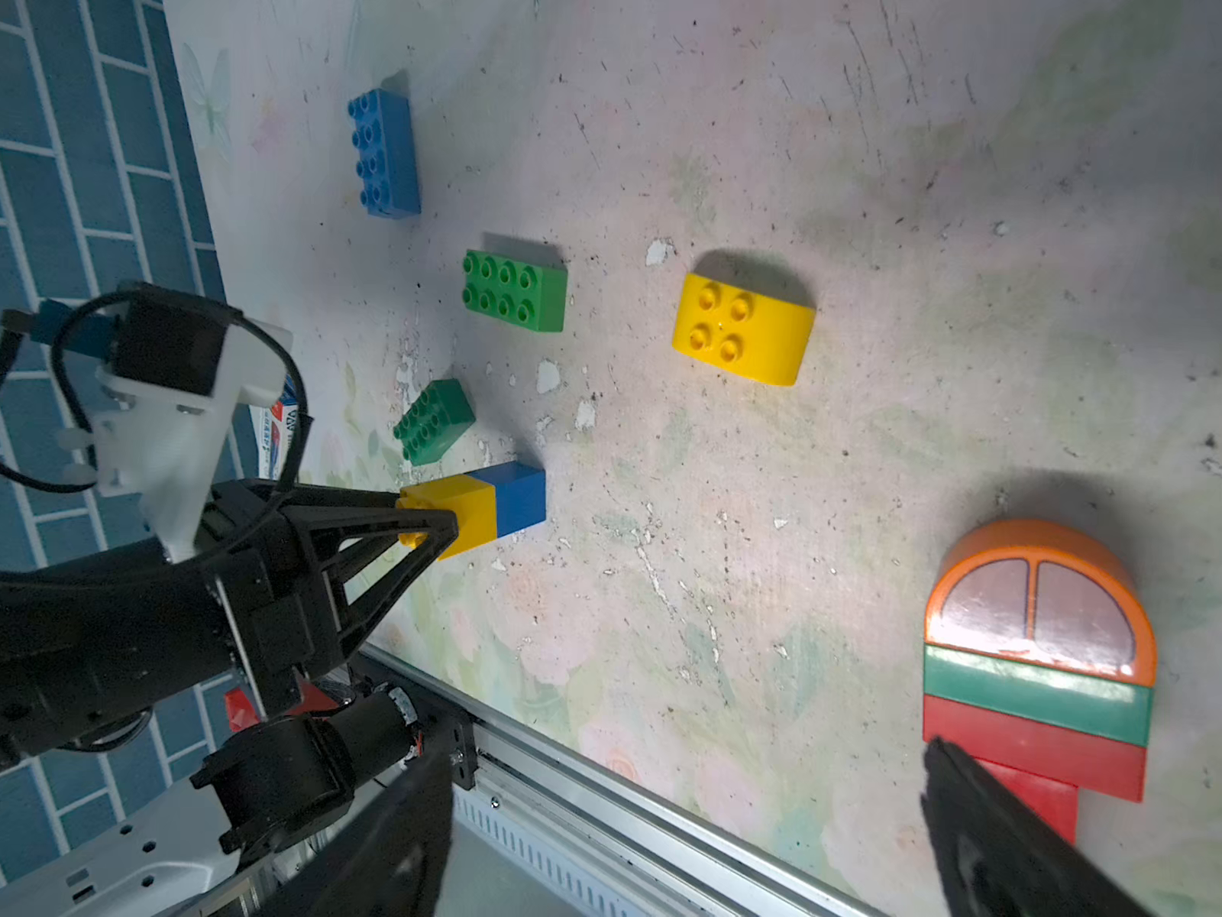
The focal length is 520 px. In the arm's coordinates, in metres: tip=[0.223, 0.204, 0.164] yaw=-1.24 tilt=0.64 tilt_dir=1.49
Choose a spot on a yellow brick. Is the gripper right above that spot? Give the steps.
Yellow brick: pixel (742, 332)
Spot straight below the gripper: (884, 531)
Offset right in the picture: about -0.058 m
Offset up in the picture: about 0.076 m
Picture right, in the arm's axes = (cos(yaw), sin(yaw)) = (cos(-1.24), sin(-1.24)) = (0.325, -0.946)
Picture up, in the arm's axes = (-sin(yaw), cos(yaw)) = (0.946, 0.325)
Move = offset right * picture right + offset up * picture up = -0.058 * (0.325, -0.946) + 0.076 * (0.946, 0.325) = (0.053, 0.080) m
Goal = tip + move = (0.223, 0.204) + (0.053, 0.080) = (0.276, 0.284) m
Length of the move = sqrt(0.053^2 + 0.080^2) = 0.096 m
Lined up (within 0.02 m)? 0.096 >= 0.02, so no
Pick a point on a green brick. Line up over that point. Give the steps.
Green brick: pixel (513, 291)
Spot straight below the gripper: (884, 531)
Offset right in the picture: about -0.199 m
Offset up in the picture: about 0.098 m
Picture right, in the arm's axes = (cos(yaw), sin(yaw)) = (cos(-1.24), sin(-1.24)) = (0.325, -0.946)
Picture up, in the arm's axes = (-sin(yaw), cos(yaw)) = (0.946, 0.325)
Move = offset right * picture right + offset up * picture up = -0.199 * (0.325, -0.946) + 0.098 * (0.946, 0.325) = (0.028, 0.220) m
Goal = tip + move = (0.223, 0.204) + (0.028, 0.220) = (0.251, 0.424) m
Length of the move = sqrt(0.028^2 + 0.220^2) = 0.222 m
Lined up to begin with (within 0.02 m)? 0.222 >= 0.02, so no
